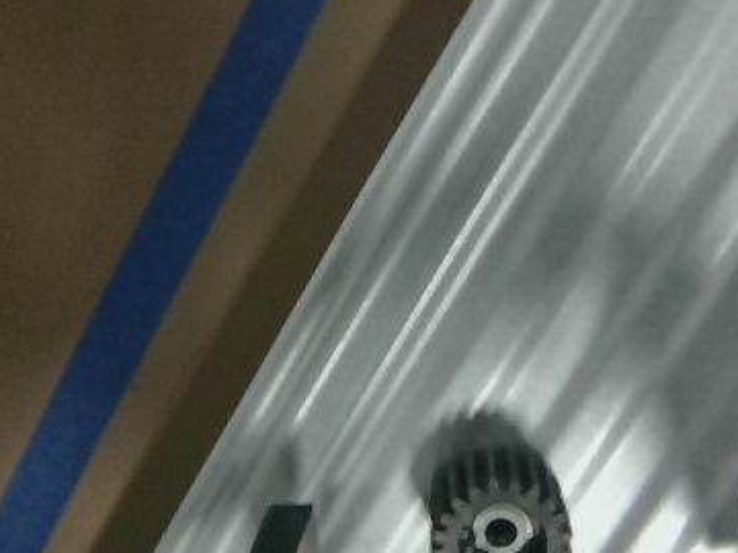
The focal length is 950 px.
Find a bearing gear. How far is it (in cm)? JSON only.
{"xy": [503, 533], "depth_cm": 14.8}
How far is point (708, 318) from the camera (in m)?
0.150
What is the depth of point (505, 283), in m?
0.149
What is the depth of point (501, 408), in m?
0.152
